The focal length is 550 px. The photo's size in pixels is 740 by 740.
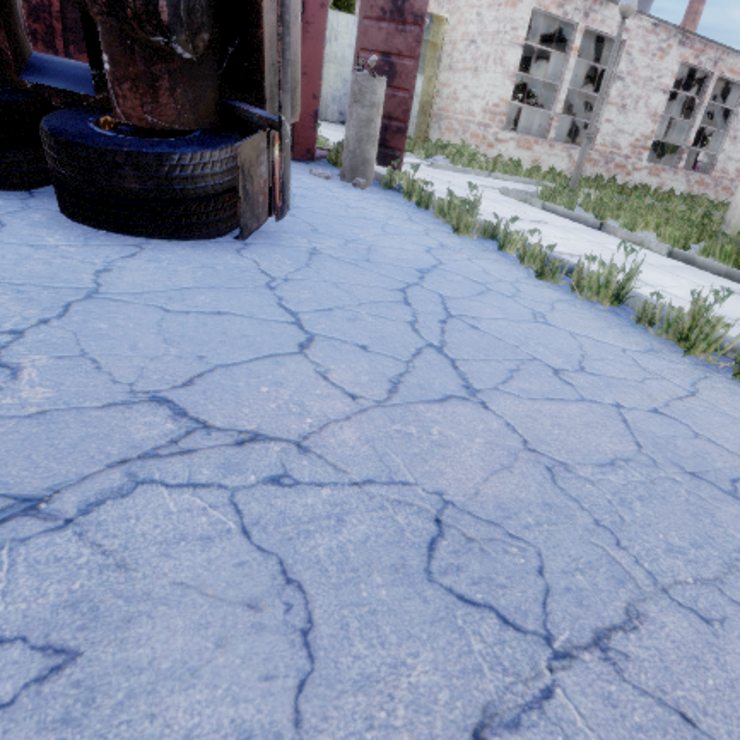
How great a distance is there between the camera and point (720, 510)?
6.31 feet

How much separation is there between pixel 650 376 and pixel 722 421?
510 mm

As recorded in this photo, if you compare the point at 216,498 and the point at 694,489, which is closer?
the point at 216,498

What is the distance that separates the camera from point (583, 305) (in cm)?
434

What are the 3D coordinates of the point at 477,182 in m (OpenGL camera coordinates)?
(2.51, 4.24, -12.65)

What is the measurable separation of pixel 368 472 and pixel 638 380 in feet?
6.45

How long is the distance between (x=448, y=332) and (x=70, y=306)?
1.92 metres

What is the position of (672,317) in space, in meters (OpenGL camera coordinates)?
(2.36, 0.41, -4.09)

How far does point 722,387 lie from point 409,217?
429 centimetres

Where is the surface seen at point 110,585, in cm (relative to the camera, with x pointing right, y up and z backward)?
(-60, -51, -130)

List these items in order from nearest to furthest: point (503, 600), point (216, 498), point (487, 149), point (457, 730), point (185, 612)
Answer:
point (457, 730)
point (185, 612)
point (503, 600)
point (216, 498)
point (487, 149)

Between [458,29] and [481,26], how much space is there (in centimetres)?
134

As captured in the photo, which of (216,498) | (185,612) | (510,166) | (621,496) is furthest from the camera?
(510,166)

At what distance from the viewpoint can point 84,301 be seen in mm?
2808

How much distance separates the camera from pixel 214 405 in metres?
2.10

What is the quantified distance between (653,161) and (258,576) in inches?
954

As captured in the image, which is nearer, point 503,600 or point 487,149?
point 503,600

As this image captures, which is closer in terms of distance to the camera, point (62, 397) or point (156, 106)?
point (62, 397)

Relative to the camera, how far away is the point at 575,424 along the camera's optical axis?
2.39 meters

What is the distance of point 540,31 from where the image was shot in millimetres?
21085

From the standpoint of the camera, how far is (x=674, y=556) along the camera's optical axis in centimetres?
165

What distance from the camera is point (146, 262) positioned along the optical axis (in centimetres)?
350

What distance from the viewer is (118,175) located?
3719 millimetres
